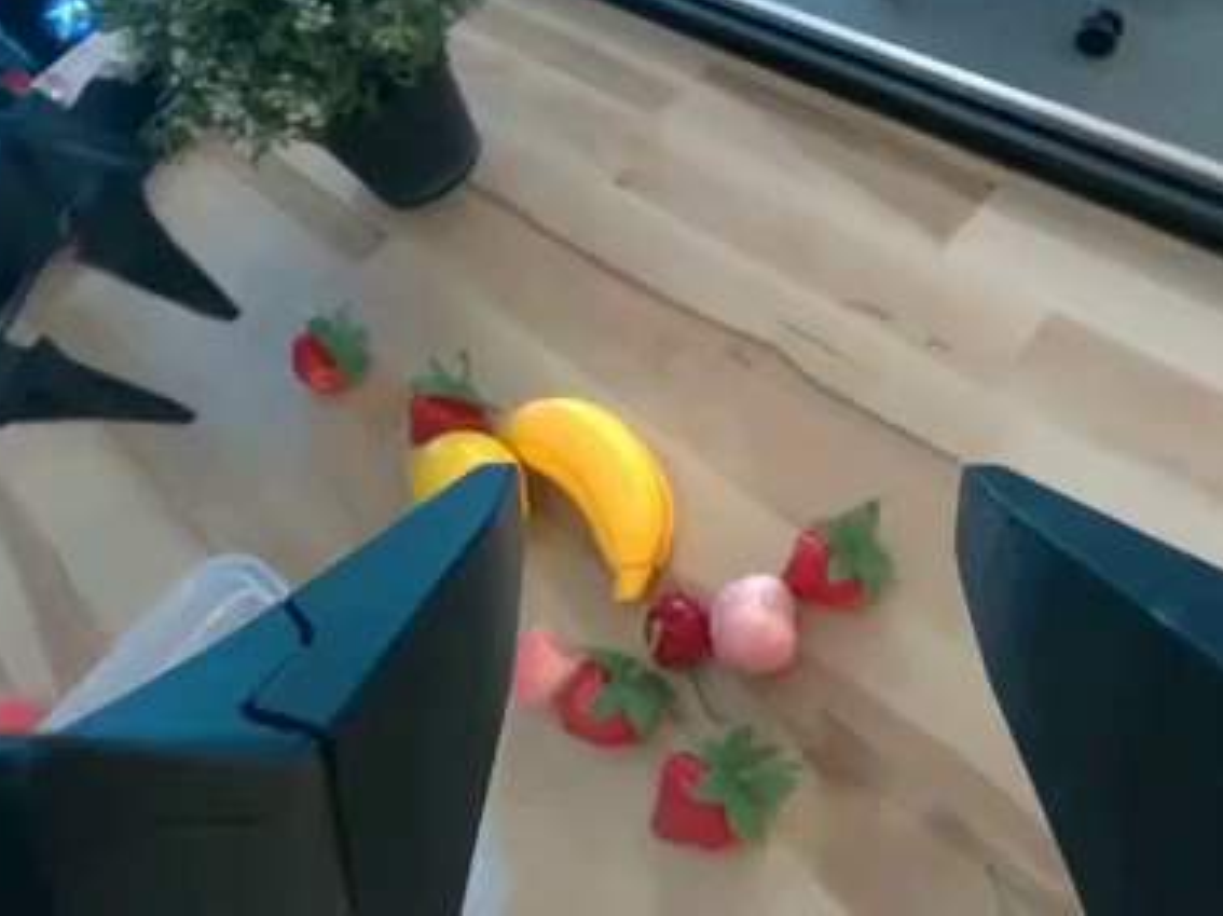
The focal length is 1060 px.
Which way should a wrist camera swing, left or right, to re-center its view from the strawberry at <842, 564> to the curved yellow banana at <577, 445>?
left
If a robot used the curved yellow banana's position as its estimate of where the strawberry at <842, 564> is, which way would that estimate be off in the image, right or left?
left
